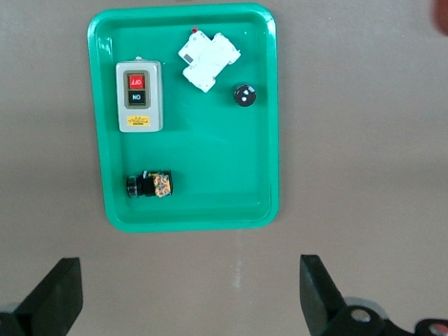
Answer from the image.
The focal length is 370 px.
Would the hand remain short of the green tray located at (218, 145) following a 10 inches forward move along its axis?
yep

Check: the green tray lies to the left of the end effector?
nope

